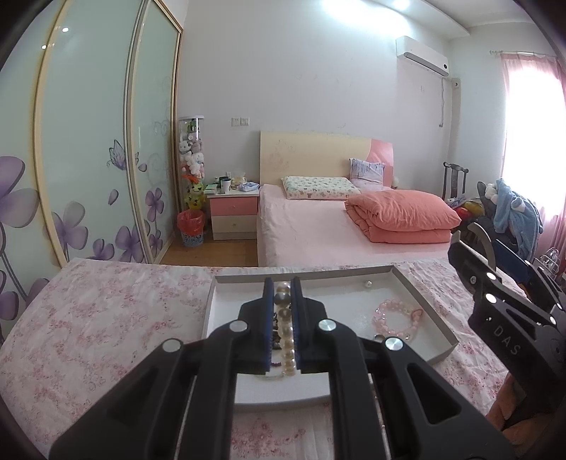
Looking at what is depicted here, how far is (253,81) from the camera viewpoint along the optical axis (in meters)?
1.755

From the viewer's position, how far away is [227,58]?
1.606 metres

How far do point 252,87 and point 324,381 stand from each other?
2.256 m

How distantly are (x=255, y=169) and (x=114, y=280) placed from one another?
1.942 meters

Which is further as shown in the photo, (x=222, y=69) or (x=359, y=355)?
(x=222, y=69)

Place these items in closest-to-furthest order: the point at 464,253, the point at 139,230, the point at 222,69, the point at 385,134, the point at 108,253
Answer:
the point at 464,253 < the point at 108,253 < the point at 139,230 < the point at 222,69 < the point at 385,134

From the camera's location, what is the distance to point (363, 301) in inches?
12.89

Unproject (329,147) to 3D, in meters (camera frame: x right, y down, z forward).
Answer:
(0.477, -0.838, 2.048)

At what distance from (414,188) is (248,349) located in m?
3.002

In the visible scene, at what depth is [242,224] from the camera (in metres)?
1.964

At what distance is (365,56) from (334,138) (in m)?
1.133

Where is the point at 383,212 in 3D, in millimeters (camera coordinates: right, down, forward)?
(555, -99, 1098)

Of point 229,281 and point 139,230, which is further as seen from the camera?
point 139,230

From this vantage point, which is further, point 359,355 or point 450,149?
point 450,149

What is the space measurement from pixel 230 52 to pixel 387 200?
1999mm

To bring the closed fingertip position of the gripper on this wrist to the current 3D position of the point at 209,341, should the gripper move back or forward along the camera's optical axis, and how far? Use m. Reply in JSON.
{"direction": "back", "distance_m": 0.067}

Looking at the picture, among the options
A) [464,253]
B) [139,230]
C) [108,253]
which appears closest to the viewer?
[464,253]

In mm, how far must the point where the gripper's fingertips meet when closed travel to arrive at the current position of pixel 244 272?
279

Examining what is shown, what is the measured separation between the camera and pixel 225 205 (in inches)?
73.91

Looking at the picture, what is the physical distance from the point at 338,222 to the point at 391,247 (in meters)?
0.407

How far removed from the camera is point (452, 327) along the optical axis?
0.252 m

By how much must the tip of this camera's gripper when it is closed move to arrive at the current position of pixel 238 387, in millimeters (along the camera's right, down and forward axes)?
(-48, 139, 61)

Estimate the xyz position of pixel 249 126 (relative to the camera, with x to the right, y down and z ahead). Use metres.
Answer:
(-0.321, -1.021, 1.948)

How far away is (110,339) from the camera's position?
21.0 cm

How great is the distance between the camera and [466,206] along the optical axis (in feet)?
5.339

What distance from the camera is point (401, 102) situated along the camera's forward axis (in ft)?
6.417

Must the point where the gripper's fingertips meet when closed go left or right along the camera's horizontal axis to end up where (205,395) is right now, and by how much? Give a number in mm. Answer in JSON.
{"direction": "left", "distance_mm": 20}
